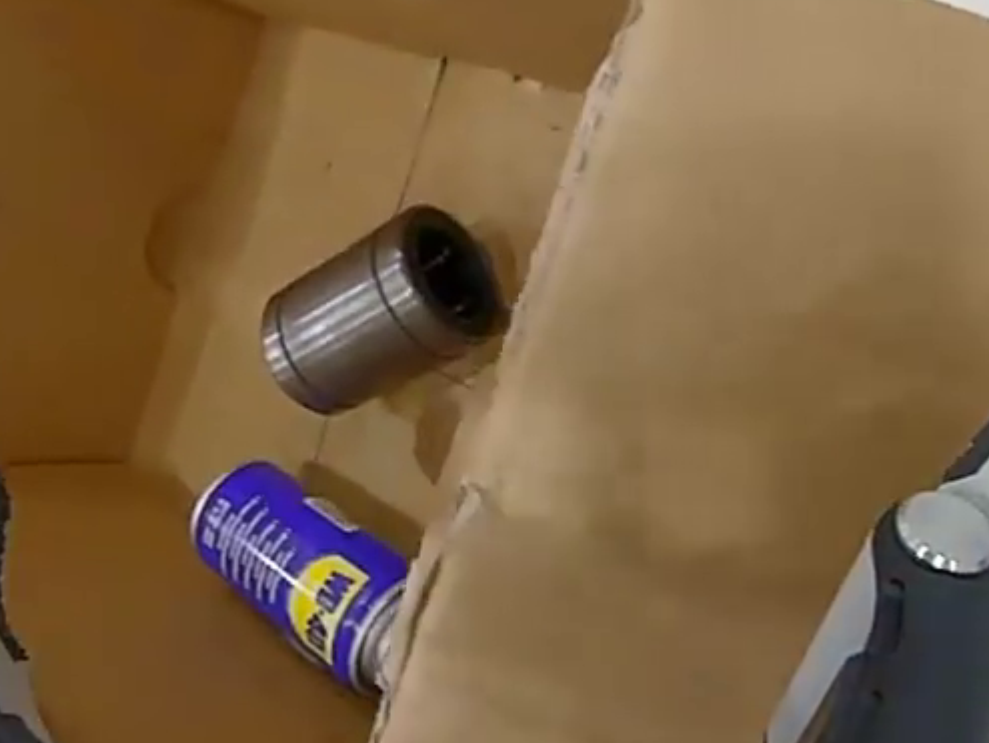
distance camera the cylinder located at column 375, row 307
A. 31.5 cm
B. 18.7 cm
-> A
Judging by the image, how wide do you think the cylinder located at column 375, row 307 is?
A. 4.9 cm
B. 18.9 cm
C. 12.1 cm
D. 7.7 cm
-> A
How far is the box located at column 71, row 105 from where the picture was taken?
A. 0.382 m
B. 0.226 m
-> A
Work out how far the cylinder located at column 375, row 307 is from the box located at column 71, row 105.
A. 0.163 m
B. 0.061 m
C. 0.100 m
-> A
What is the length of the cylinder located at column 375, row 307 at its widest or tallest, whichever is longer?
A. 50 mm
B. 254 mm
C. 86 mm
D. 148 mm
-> C
